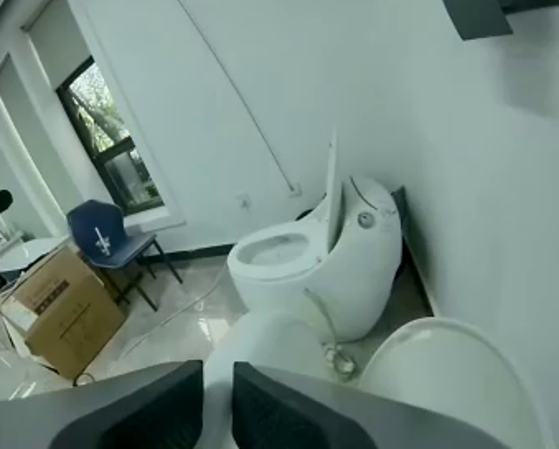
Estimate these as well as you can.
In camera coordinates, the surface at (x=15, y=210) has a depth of 2144 mm.
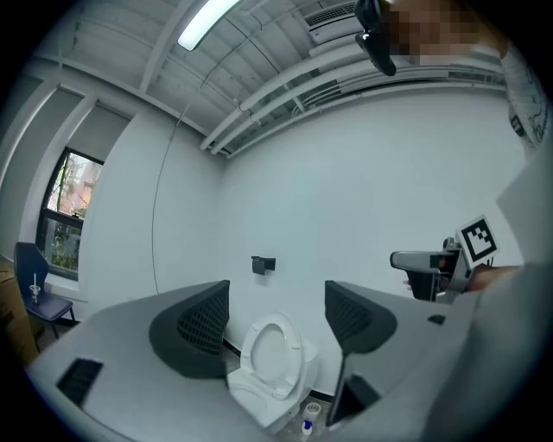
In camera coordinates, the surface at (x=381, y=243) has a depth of 619 mm.
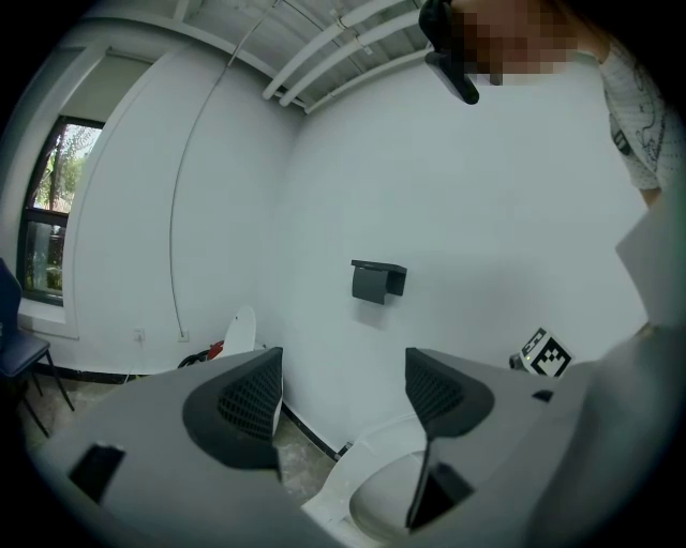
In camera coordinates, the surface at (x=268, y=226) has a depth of 1281 mm.
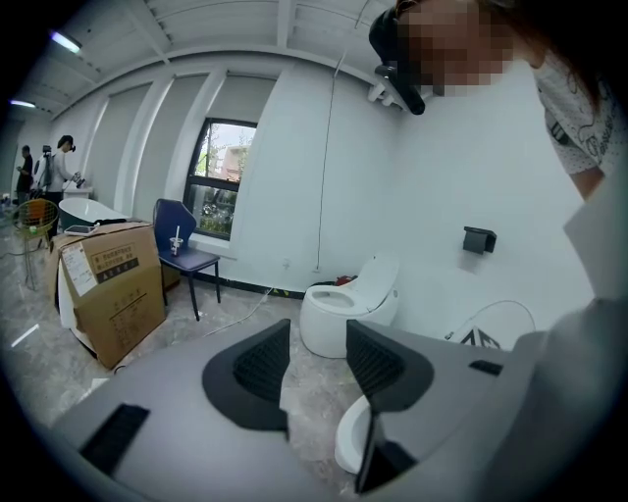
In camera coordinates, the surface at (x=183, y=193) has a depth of 1380 mm.
